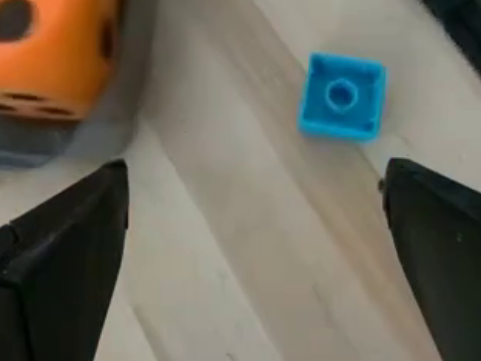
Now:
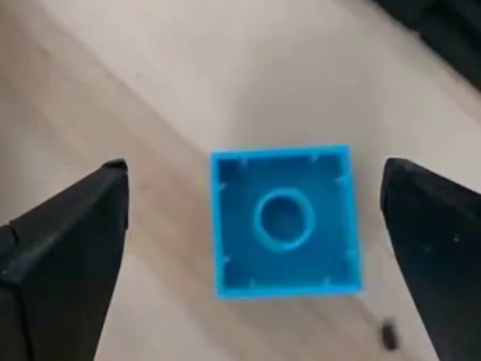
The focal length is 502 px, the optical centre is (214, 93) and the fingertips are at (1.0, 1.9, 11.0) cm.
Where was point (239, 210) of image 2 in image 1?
[319, 84]
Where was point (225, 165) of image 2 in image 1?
[315, 60]
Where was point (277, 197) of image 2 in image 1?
[340, 82]
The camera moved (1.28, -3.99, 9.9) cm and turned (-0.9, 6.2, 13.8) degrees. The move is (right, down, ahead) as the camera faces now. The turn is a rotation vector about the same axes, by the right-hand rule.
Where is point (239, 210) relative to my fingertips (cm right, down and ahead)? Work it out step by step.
In image 1: (319, 84)
Lens distortion: small
Corrected for the turn = (319, 84) rotated by (0.9, -6.2, -13.8) degrees = (258, 58)
Parallax in y = 58 − 210 = -152 px
Pixels from centre = 58 − 93 = -35 px
Depth = (focal length × move down − pixels from centre × move ahead) / parallax = (502 × (-3.99) − (-35) × 9.9) / (-152) = (-2002.98 − (-346.5)) / (-152) = -1656.48 / (-152) = 10.9 cm
Right of the camera = (x − centre x) × depth / focal length = (239 − 214) × 10.9 / 502 = 0.5 cm
Down from the camera = (y − centre y) × depth / focal length = (210 − 93) × 10.9 / 502 = 2.5 cm
Offset = (right, down, depth) − fingertips = (0.5, 2.5, 10.9) − (1.0, 1.9, 11.0) = (-0.5, 0.6, -0.1) cm
Would closing now pinch that exact spot? yes
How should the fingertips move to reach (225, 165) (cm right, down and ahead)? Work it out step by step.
In image 1: (315, 60)
Lens distortion: small
Corrected for the turn = (315, 60) rotated by (0.9, -6.2, -13.8) degrees = (249, 36)
Parallax in y = 36 − 165 = -129 px
Pixels from centre = 36 − 93 = -57 px
Depth = (focal length × move down − pixels from centre × move ahead) / parallax = (502 × (-3.99) − (-57) × 9.9) / (-129) = (-2002.98 − (-564.3)) / (-129) = -1438.68 / (-129) = 11.2 cm
Right of the camera = (x − centre x) × depth / focal length = (225 − 214) × 11.2 / 502 = 0.2 cm
Down from the camera = (y − centre y) × depth / focal length = (165 − 93) × 11.2 / 502 = 1.6 cm
Offset = (right, down, depth) − fingertips = (0.2, 1.6, 11.2) − (1.0, 1.9, 11.0) = (-0.8, -0.3, 0.2) cm
Would closing now pinch that exact spot? yes
